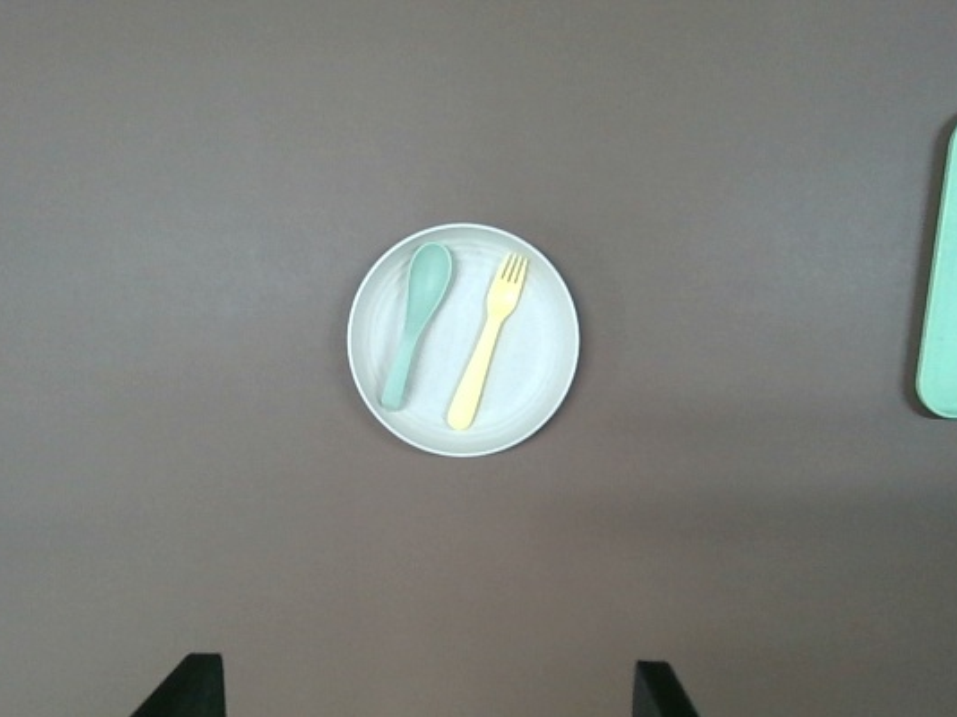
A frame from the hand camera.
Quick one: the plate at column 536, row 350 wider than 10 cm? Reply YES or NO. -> YES
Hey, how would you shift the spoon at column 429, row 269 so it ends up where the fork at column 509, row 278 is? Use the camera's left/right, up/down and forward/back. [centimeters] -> 7.0 cm right / 0.6 cm down / 0.8 cm forward
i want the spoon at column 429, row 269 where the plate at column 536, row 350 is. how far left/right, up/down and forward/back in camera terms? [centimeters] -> 9.4 cm right / 6.6 cm down / 2.2 cm forward
